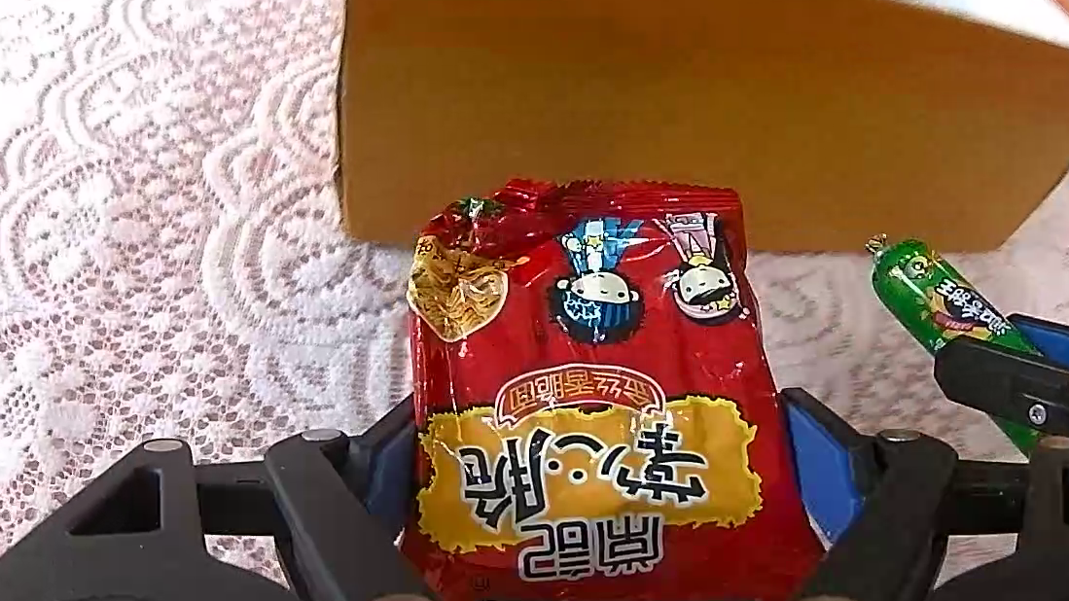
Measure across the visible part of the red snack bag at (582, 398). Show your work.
Physical span ≈ 6.7 cm
Edges: (415, 403), (775, 394)
Span in pixels = √((775 - 415)² + (403 - 394)²) = 360 px
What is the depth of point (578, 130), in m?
0.21
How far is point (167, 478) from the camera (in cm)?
7.5
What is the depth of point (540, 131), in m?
0.21
